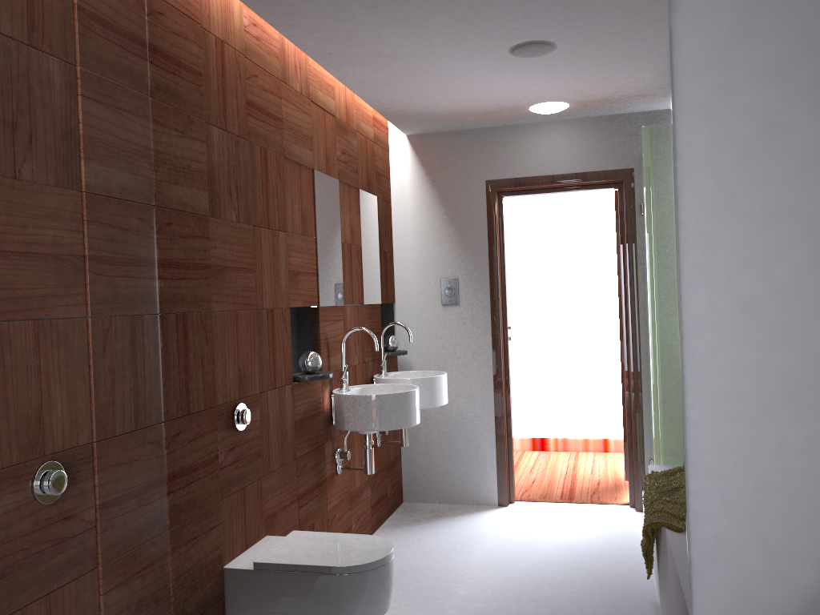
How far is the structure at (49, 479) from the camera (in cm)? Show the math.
Edge pixels: (50, 460), (50, 503)
True span ≈ 10.0 cm
Span in pixels = 503 − 460 = 43 px
Focal length ≈ 710 px
Distance from the camera = focal length × true span ÷ span in pixels = 710 × 10.0 ÷ 43 = 165.1 cm
